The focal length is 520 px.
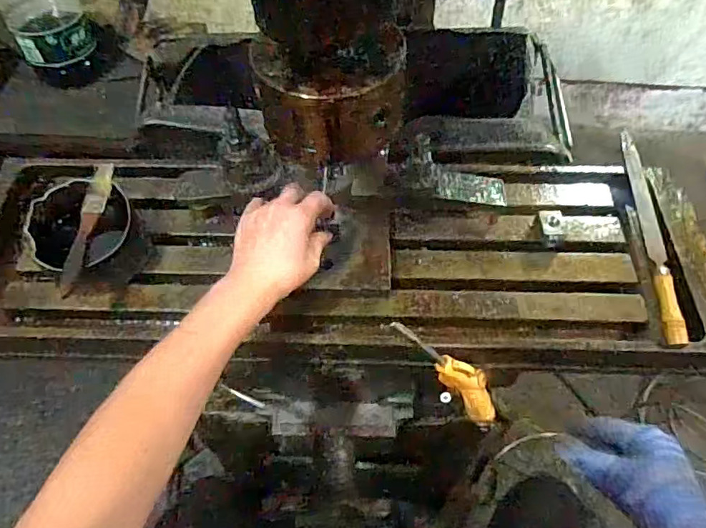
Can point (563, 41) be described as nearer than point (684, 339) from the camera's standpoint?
No

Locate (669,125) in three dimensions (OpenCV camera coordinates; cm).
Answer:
(115.8, -50.6, 188.3)

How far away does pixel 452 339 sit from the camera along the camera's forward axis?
20.80 inches

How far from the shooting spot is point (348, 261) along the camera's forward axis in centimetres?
52.5

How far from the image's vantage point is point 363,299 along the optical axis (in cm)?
51.5

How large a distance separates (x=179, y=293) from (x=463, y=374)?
11.79 inches

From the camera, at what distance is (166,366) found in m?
0.35

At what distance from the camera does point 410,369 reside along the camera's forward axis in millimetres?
629

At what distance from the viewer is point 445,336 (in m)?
0.53

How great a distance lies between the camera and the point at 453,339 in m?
0.53

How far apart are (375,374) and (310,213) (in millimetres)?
246

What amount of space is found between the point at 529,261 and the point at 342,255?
0.20 meters

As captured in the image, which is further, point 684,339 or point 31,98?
point 31,98

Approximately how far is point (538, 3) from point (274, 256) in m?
1.46

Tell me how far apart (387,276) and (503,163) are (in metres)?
0.22

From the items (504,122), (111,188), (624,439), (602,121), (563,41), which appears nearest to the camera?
(624,439)

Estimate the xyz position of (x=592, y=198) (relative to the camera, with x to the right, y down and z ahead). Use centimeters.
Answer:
(27.8, -7.6, 59.9)

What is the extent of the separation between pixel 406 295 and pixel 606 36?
1521 millimetres

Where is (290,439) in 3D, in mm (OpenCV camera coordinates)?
(-76, 212, 625)

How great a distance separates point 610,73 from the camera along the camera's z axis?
1730mm

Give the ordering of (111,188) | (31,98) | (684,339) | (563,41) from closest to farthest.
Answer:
(684,339) < (111,188) < (31,98) < (563,41)

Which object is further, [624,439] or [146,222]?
[146,222]

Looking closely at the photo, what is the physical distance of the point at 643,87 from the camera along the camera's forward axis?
176.8 cm
